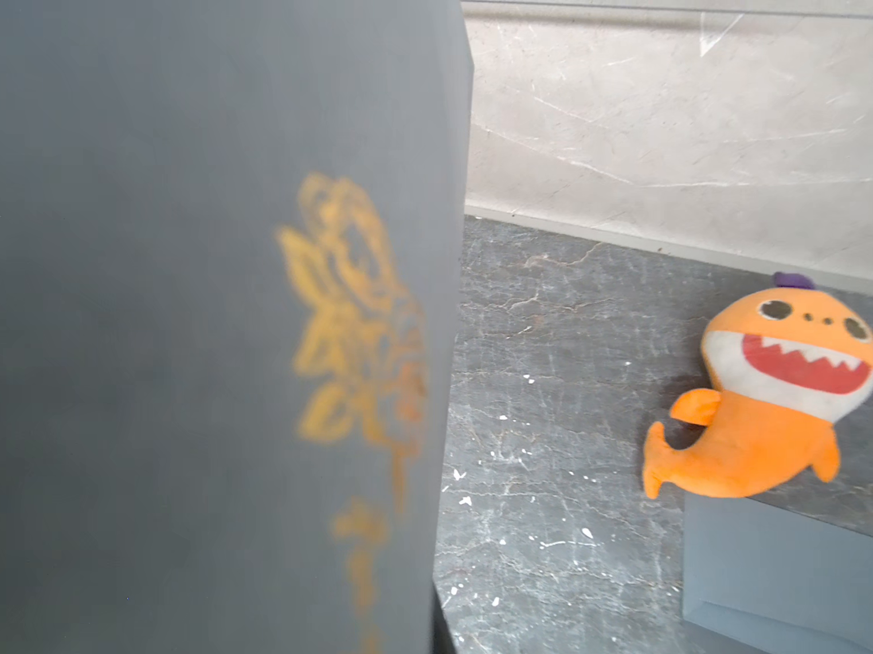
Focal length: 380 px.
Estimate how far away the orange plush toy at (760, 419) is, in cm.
32.1
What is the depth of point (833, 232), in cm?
43.6
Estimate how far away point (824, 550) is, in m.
0.331
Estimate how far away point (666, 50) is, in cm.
35.8
